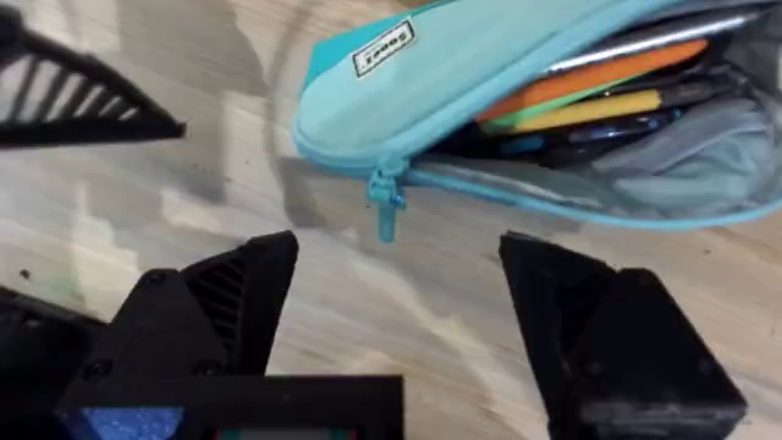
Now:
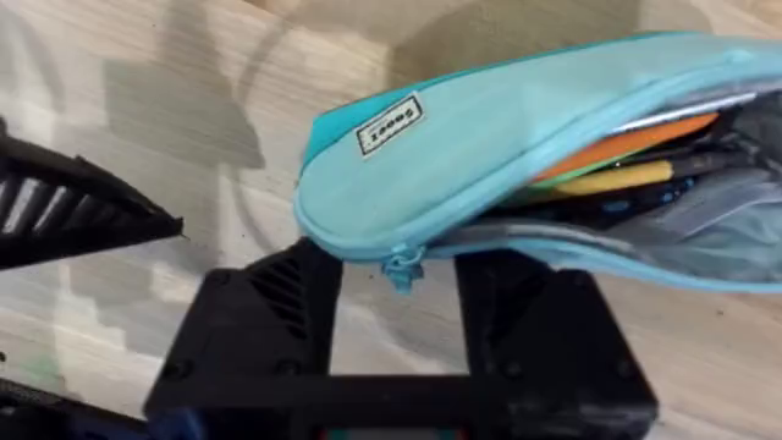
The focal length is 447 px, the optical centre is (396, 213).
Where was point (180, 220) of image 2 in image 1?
[183, 125]
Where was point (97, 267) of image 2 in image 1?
[111, 190]
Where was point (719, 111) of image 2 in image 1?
[706, 38]
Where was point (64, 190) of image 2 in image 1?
[76, 75]
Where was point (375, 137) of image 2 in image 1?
[370, 60]
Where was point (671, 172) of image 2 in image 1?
[659, 102]
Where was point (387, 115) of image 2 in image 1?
[382, 39]
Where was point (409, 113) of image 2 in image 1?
[403, 36]
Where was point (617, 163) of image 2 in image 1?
[607, 92]
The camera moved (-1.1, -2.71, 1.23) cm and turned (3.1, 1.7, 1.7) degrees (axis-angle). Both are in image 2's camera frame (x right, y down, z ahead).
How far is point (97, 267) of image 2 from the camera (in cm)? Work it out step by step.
Match in image 1: (111, 190)
Lens distortion: small
Without the rotation = (111, 190) rotated by (-3.1, -1.7, -1.7) degrees = (92, 223)
Parallax in y = 223 - 267 = -44 px
Pixels from centre = 223 - 213 = 10 px
Depth = (focal length * move down - pixels from centre * move ahead) / parallax = (447 * (-2.71) - 10 * 1.23) / (-44) = (-1211.37 - 12.3) / (-44) = -1223.67 / (-44) = 27.8 cm
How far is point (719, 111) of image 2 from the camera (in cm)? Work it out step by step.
Match in image 1: (706, 38)
Lens distortion: small
Without the rotation = (706, 38) rotated by (-3.1, -1.7, -1.7) degrees = (676, 60)
Parallax in y = 60 - 111 = -51 px
Pixels from centre = 60 - 213 = -153 px
Depth = (focal length * move down - pixels from centre * move ahead) / parallax = (447 * (-2.71) - (-153) * 1.23) / (-51) = (-1211.37 - (-188.19)) / (-51) = -1023.18 / (-51) = 20.1 cm
